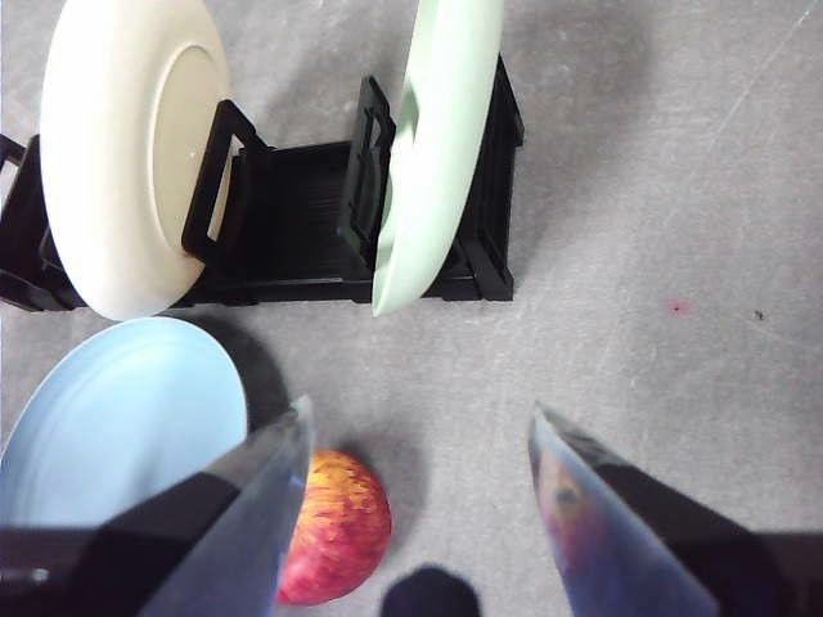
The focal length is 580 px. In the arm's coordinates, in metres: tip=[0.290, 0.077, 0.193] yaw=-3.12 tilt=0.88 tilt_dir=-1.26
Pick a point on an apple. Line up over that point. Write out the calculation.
Apple: at (332, 527)
Where the gripper would land: (536, 515)
Offset right in the image ≈ -0.082 m
Offset up in the image ≈ -0.009 m
Image right, in the arm's axes = (cos(yaw), sin(yaw)) = (cos(-3.12), sin(-3.12)) = (-1.000, -0.022)
Image up, in the arm's axes = (-sin(yaw), cos(yaw)) = (0.022, -1.000)
Move = offset right · image right + offset up · image up = -0.082 · (-1.000, -0.022) + (-0.009) · (0.022, -1.000) = (0.082, 0.011) m
New position = tip + move = (0.290, 0.077) + (0.082, 0.011) = (0.372, 0.088) m
Distance to move = √(0.082² + 0.011²) = 0.083 m
Already lined up (within 0.02 m)? 0.083 ≥ 0.02, so no
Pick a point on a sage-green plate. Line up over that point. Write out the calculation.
Sage-green plate: at (437, 143)
Where the gripper would land: (536, 515)
Offset right in the image ≈ -0.002 m
Offset up in the image ≈ 0.100 m
Image right, in the arm's axes = (cos(yaw), sin(yaw)) = (cos(-3.12), sin(-3.12)) = (-1.000, -0.022)
Image up, in the arm's axes = (-sin(yaw), cos(yaw)) = (0.022, -1.000)
Move = offset right · image right + offset up · image up = -0.002 · (-1.000, -0.022) + 0.100 · (0.022, -1.000) = (0.004, -0.100) m
New position = tip + move = (0.290, 0.077) + (0.004, -0.100) = (0.294, -0.023) m
Distance to move = √(0.004² + (-0.100)²) = 0.100 m
Already lined up (within 0.02 m)? 0.100 ≥ 0.02, so no
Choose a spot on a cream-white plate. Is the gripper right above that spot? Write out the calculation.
Cream-white plate: at (124, 147)
Where the gripper would land: (536, 515)
Offset right in the image ≈ -0.148 m
Offset up in the image ≈ 0.141 m
Image right, in the arm's axes = (cos(yaw), sin(yaw)) = (cos(-3.12), sin(-3.12)) = (-1.000, -0.022)
Image up, in the arm's axes = (-sin(yaw), cos(yaw)) = (0.022, -1.000)
Move = offset right · image right + offset up · image up = -0.148 · (-1.000, -0.022) + 0.141 · (0.022, -1.000) = (0.151, -0.138) m
New position = tip + move = (0.290, 0.077) + (0.151, -0.138) = (0.441, -0.061) m
Distance to move = √(0.151² + (-0.138)²) = 0.205 m
Lined up (within 0.02 m)? 0.205 ≥ 0.02, so no
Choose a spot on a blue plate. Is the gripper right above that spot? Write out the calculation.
Blue plate: at (124, 417)
Where the gripper would land: (536, 515)
Offset right in the image ≈ -0.276 m
Offset up in the image ≈ 0.072 m
Image right, in the arm's axes = (cos(yaw), sin(yaw)) = (cos(-3.12), sin(-3.12)) = (-1.000, -0.022)
Image up, in the arm's axes = (-sin(yaw), cos(yaw)) = (0.022, -1.000)
Move = offset right · image right + offset up · image up = -0.276 · (-1.000, -0.022) + 0.072 · (0.022, -1.000) = (0.278, -0.066) m
New position = tip + move = (0.290, 0.077) + (0.278, -0.066) = (0.568, 0.011) m
Distance to move = √(0.278² + (-0.066)²) = 0.286 m
Lined up (within 0.02 m)? 0.286 ≥ 0.02, so no
